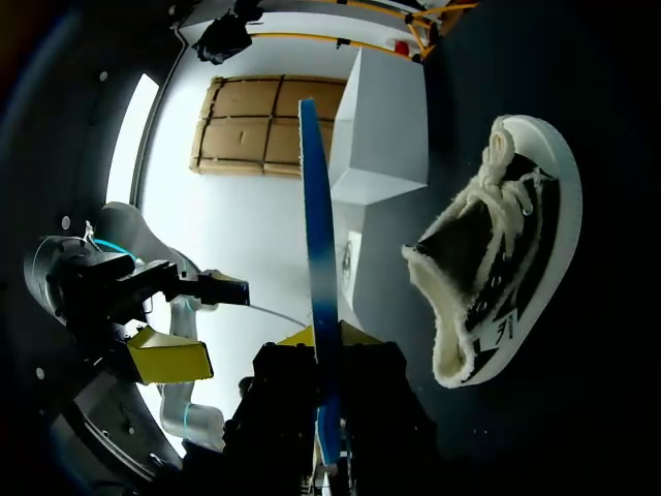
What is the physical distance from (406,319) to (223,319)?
158.0 centimetres

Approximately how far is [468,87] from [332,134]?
48.96 inches

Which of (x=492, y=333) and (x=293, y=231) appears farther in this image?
(x=293, y=231)

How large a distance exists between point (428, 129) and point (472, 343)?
35.9cm

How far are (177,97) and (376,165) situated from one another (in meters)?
2.127

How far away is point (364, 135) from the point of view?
0.317 m

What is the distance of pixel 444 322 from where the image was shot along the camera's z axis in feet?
0.582

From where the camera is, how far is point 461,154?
9.64 inches

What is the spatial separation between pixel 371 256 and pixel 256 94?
1.451 m

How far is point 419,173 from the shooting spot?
33.6 cm

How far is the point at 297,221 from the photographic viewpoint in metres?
1.513

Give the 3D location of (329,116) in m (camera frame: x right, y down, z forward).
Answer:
(-0.014, -0.879, 1.306)

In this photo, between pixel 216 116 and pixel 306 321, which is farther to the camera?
pixel 306 321

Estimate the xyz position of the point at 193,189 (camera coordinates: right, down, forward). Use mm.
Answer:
(-1050, -423, 1382)

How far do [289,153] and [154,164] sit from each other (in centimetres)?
125.1

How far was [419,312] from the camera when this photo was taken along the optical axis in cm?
32.2

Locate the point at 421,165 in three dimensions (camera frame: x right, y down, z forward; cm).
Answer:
(15.4, -13.6, 33.5)

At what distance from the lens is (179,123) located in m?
1.294

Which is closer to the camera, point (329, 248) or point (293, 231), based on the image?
point (329, 248)

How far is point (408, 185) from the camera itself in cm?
36.4

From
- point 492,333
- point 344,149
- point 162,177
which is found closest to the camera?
point 492,333

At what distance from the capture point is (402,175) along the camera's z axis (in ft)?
1.091

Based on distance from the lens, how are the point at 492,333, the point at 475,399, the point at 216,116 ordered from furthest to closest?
the point at 216,116 > the point at 475,399 > the point at 492,333
